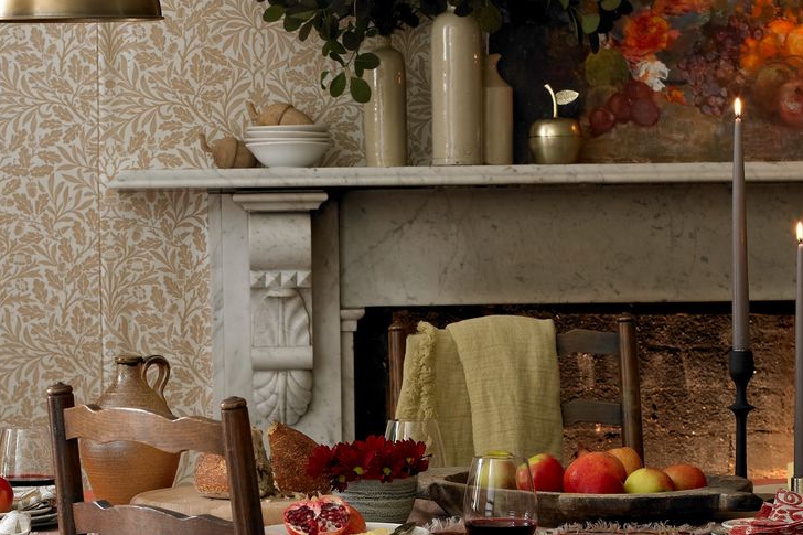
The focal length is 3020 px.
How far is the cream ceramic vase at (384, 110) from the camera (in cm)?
563.3
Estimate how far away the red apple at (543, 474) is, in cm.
425.3
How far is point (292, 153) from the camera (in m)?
5.58
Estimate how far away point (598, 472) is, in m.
4.23
